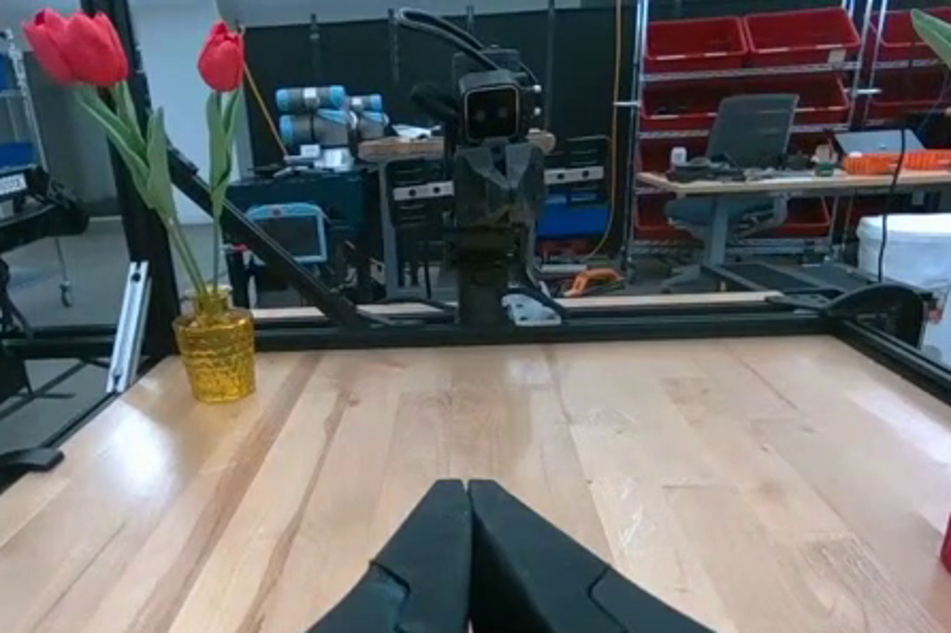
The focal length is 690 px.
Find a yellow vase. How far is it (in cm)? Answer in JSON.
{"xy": [214, 331], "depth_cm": 62.9}
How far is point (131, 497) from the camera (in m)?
0.484
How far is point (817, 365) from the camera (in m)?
0.641
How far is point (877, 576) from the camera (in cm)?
36.0
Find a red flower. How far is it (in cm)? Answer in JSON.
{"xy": [75, 43], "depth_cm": 45.5}
